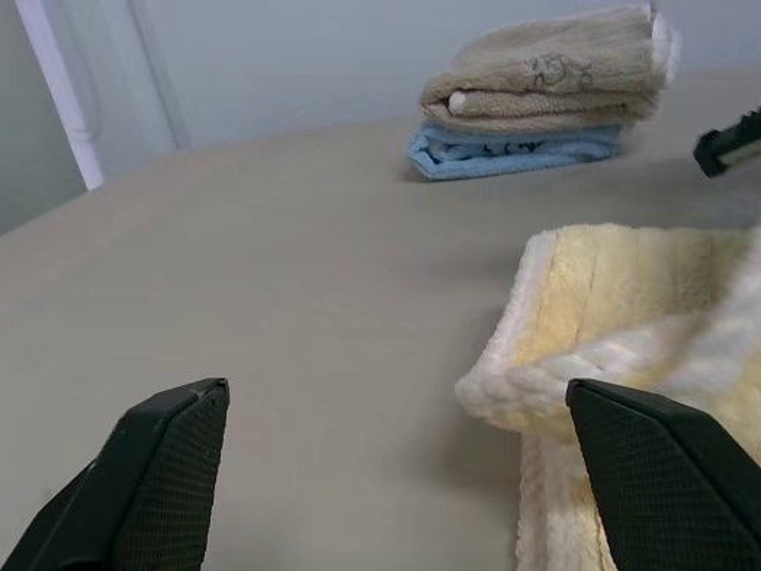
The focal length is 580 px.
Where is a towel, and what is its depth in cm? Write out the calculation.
Location: (443, 153)
Edges: (408, 150), (613, 155)
Span in the image = sqrt((613 - 408)^2 + (155 - 150)^2) = 205 px
Actual span: about 14.0 cm
Depth = focal length * actual span / span in the image = 580 * 14.0 / 205 = 39.6 cm
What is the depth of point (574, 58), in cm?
34.8
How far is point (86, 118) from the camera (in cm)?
81.9
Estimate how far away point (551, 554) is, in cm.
13.6
